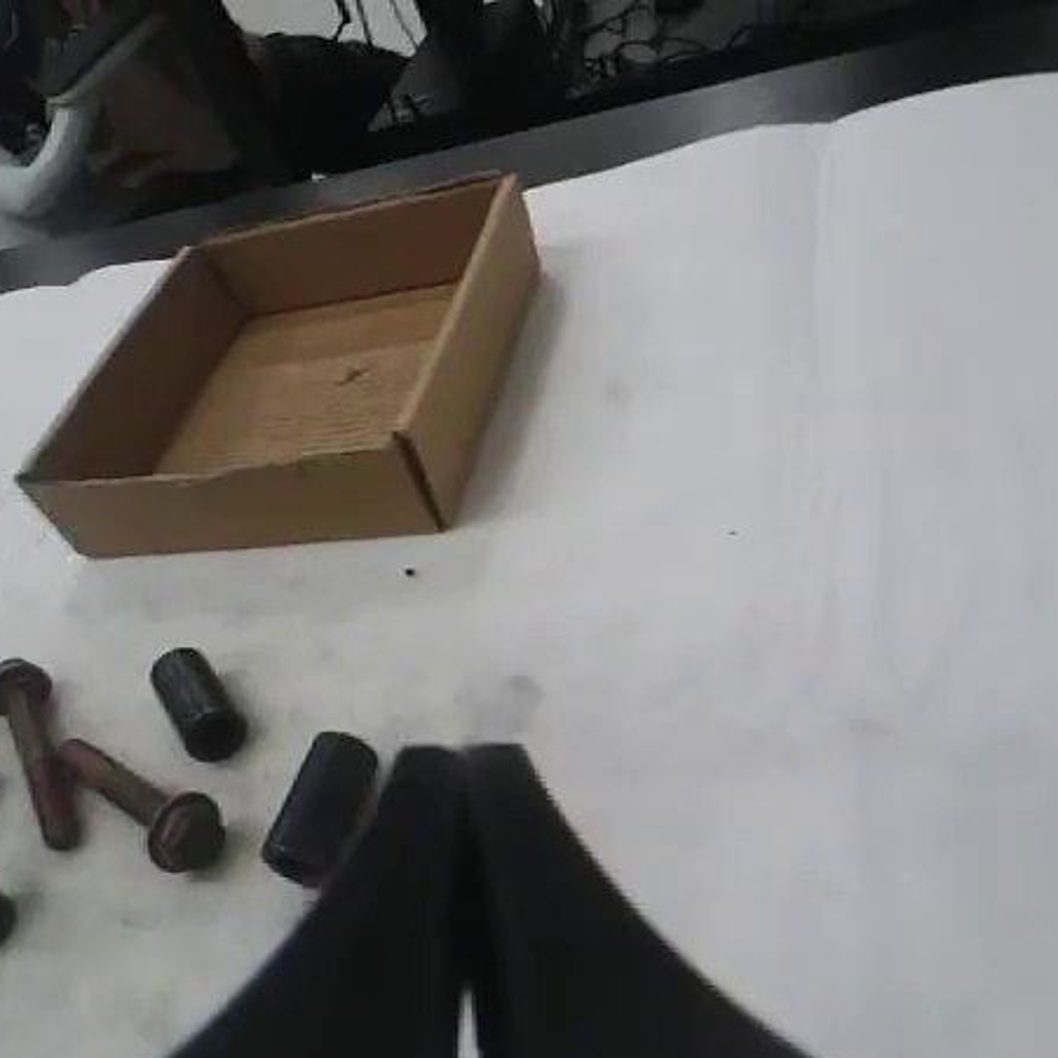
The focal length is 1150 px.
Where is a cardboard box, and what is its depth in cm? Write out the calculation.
Pixel: (299, 392)
Edge pixels: (36, 448), (514, 341)
Apparent span = sqrt((514 - 36)^2 + (448 - 341)^2) = 490 px
True span ≈ 17.5 cm
Distance from the camera = focal length * true span / apparent span = 1150 * 17.5 / 490 = 41.1 cm
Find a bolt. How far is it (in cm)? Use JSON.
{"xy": [17, 686], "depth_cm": 36.1}
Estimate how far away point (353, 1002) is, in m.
0.073
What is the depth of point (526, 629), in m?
0.317
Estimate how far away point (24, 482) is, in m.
0.393
